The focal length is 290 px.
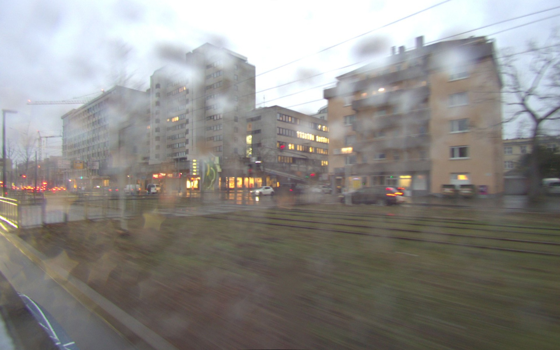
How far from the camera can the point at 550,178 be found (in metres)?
33.3

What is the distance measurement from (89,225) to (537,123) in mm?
34250

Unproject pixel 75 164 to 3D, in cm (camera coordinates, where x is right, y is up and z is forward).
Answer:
(-4603, 213, 6686)

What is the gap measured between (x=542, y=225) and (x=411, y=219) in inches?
162

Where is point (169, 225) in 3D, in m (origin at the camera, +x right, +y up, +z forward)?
(-4.03, -1.89, 11.08)

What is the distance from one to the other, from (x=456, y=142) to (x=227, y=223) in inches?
1139

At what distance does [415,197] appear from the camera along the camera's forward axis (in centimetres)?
3418

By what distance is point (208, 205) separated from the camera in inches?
905

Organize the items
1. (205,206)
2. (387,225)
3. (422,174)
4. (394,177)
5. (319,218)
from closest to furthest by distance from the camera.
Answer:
1. (387,225)
2. (319,218)
3. (205,206)
4. (422,174)
5. (394,177)

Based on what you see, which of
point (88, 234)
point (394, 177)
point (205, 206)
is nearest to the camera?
point (88, 234)

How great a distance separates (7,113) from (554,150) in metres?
41.6

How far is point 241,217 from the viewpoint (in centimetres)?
1411

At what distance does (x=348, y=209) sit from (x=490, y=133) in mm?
21840

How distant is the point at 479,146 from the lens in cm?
2949

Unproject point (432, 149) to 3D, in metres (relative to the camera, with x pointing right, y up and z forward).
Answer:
(17.43, 2.67, 32.32)

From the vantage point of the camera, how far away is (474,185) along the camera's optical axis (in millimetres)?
29164

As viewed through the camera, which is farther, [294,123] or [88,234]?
[294,123]

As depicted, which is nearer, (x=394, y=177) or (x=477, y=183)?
(x=477, y=183)

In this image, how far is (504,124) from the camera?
969 inches

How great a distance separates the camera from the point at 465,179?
37.3m

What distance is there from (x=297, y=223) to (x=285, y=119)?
6672 cm

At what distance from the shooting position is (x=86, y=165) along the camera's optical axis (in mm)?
68371

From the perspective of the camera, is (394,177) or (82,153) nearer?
(394,177)
